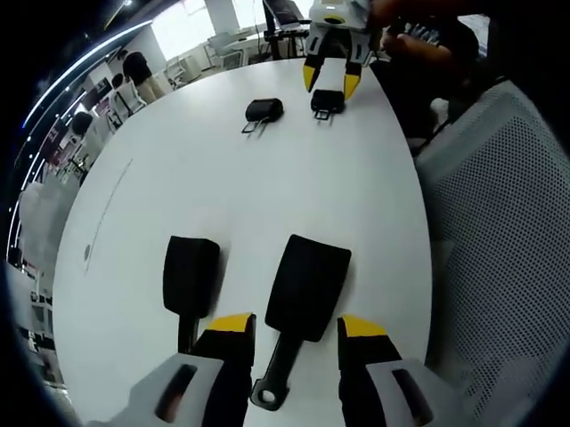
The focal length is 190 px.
please estimate depth for pixel [215, 299] Around 160 millimeters.
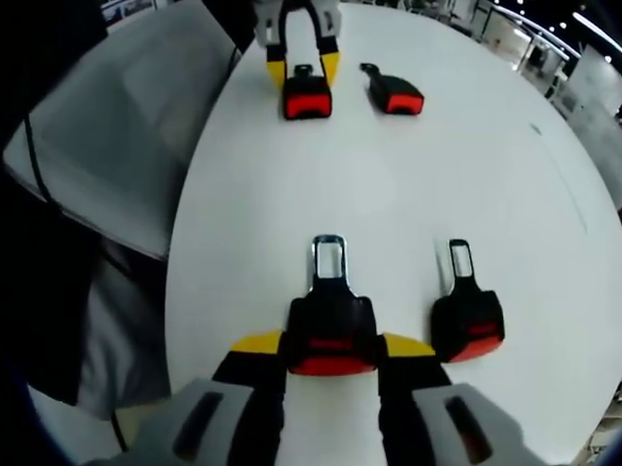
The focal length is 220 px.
please estimate depth for pixel [383, 245] Around 153 millimeters.
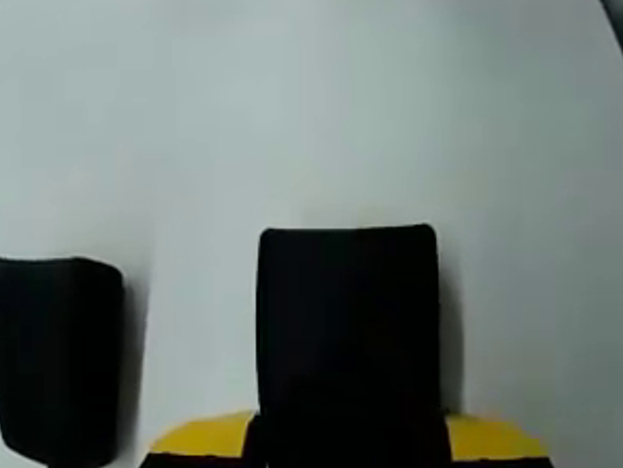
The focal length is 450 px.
please estimate depth for pixel [326, 120] Around 164 millimeters.
